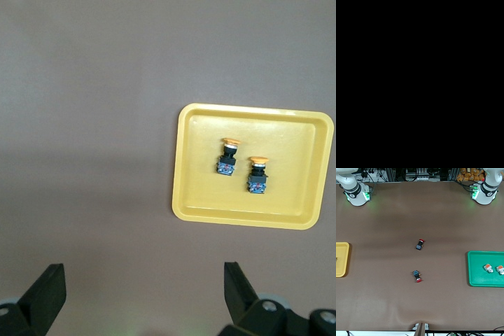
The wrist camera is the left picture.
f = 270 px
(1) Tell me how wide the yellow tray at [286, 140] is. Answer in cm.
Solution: about 33.7 centimeters
